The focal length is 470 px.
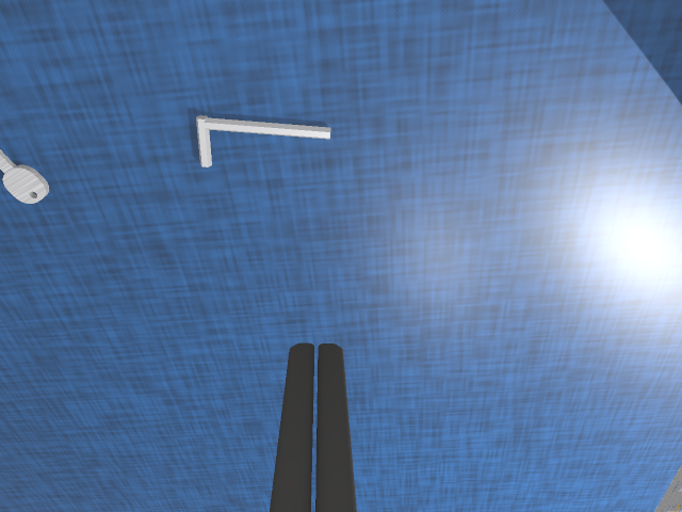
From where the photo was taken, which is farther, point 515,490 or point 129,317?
point 515,490

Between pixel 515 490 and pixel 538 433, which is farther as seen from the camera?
pixel 515 490

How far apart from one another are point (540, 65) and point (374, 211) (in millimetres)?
105

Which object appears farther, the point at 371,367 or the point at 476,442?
the point at 476,442

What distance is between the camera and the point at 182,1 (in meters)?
0.199

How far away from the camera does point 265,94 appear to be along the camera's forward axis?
22.2cm

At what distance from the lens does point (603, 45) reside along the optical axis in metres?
0.209

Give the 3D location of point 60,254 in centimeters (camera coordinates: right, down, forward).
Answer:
(-16.3, -0.1, 27.4)

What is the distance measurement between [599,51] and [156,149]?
21.4 centimetres

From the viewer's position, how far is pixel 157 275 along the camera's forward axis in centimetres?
28.3

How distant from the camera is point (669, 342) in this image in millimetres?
315

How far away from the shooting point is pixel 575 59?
213mm

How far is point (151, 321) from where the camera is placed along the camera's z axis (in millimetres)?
304

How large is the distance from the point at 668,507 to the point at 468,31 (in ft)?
8.778

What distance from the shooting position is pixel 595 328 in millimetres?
307

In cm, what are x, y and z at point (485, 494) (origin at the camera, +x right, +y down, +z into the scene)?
(13.0, 21.5, 42.4)

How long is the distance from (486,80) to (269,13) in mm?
102
